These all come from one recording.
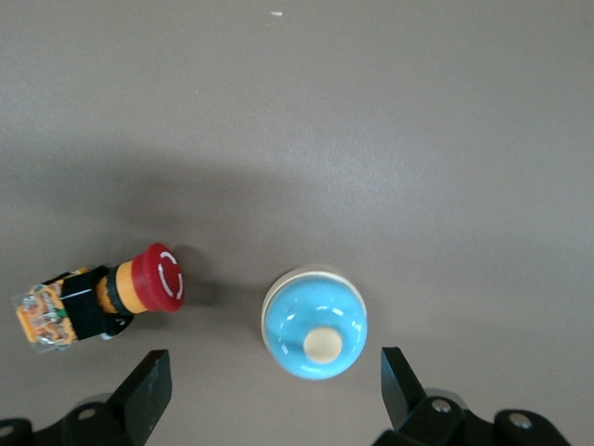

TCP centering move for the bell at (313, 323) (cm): 1.8 to the right / 0.5 up
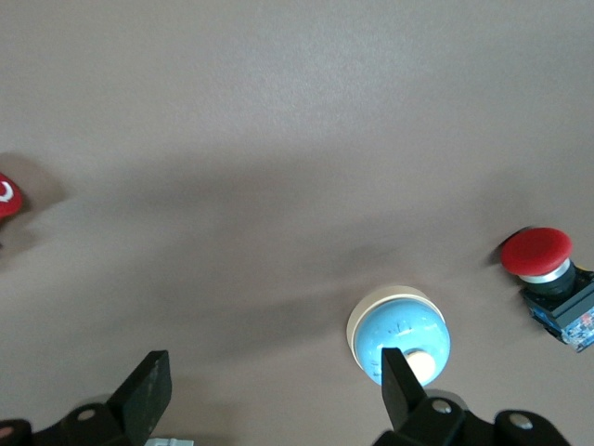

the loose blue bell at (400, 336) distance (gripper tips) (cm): 8.2
